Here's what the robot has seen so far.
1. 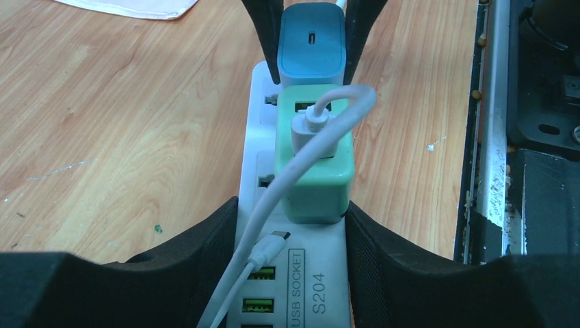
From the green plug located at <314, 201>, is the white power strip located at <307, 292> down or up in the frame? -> down
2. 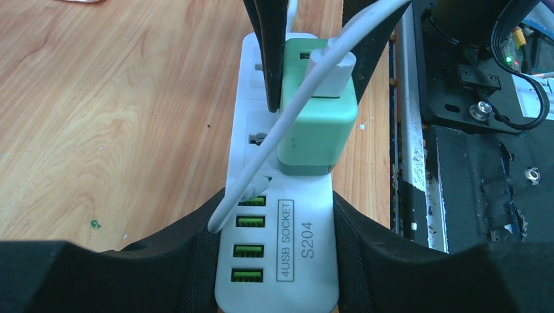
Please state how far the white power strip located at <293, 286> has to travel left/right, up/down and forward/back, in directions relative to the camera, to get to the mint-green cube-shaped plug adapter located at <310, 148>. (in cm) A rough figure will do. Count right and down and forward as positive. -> (1, -5, 0)
